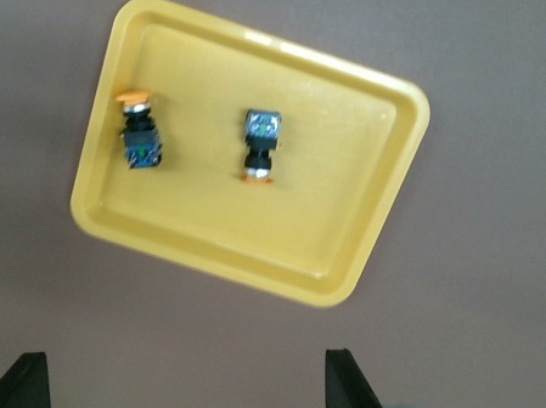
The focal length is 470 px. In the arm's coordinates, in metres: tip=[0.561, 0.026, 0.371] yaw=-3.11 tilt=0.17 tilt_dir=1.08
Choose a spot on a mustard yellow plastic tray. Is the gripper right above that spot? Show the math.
Mustard yellow plastic tray: at (294, 238)
Going straight down, the gripper lands at: (233, 152)
Gap right in the image ≈ 0.070 m
Gap up in the image ≈ -0.101 m
Image right, in the arm's axes = (cos(yaw), sin(yaw)) = (cos(-3.11), sin(-3.11)) = (-1.000, -0.032)
Image up, in the arm's axes = (-sin(yaw), cos(yaw)) = (0.032, -1.000)
Move = gap right · image right + gap up · image up = 0.070 · (-1.000, -0.032) + (-0.101) · (0.032, -1.000) = (-0.073, 0.099) m
Target = tip + move = (0.561, 0.026) + (-0.073, 0.099) = (0.488, 0.125) m
Distance to move = √((-0.073)² + 0.099²) = 0.123 m
Lined up (within 0.02 m)? 0.123 ≥ 0.02, so no
